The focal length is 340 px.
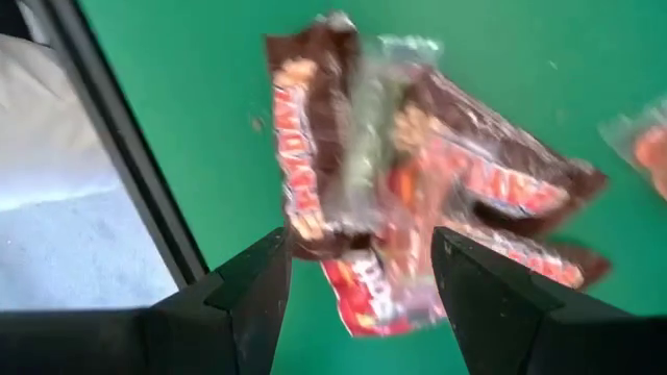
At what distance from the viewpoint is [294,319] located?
192 millimetres

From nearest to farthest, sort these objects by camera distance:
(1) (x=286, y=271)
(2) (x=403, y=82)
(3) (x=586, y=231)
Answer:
1. (1) (x=286, y=271)
2. (2) (x=403, y=82)
3. (3) (x=586, y=231)

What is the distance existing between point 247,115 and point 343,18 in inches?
2.45

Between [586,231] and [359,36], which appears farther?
[586,231]

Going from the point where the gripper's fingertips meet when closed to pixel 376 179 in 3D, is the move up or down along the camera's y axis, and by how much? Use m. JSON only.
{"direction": "up", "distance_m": 0.021}

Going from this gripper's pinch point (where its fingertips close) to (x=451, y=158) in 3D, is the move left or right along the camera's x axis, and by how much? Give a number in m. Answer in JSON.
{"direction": "right", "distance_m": 0.039}

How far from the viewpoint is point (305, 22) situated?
0.147 m

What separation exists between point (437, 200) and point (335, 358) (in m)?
0.117

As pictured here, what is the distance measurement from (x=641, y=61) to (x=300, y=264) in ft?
0.576

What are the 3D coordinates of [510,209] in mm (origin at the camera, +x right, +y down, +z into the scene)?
(77, 11, 145)

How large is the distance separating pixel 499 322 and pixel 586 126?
11.7 cm

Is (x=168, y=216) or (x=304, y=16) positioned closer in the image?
(x=304, y=16)

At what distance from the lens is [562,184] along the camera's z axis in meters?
0.142

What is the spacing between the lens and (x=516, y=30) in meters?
0.138

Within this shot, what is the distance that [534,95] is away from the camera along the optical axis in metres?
0.144

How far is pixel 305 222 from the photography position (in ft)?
0.498

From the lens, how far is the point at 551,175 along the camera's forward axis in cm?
14.2

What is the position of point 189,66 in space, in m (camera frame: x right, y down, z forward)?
(-0.067, -0.056, 0.158)

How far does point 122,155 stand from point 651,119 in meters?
0.249

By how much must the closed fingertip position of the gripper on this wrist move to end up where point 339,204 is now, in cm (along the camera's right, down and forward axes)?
(-0.7, -1.0, 3.6)

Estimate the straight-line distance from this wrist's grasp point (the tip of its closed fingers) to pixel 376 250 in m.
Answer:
0.048

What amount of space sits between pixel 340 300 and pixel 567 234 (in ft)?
0.375

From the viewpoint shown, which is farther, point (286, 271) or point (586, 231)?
point (586, 231)

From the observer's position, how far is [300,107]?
138 millimetres

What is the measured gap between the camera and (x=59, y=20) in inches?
6.38

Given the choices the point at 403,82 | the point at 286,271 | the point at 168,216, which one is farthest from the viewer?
the point at 168,216

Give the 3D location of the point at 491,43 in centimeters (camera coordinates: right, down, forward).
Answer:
(6.7, -6.0, 14.0)
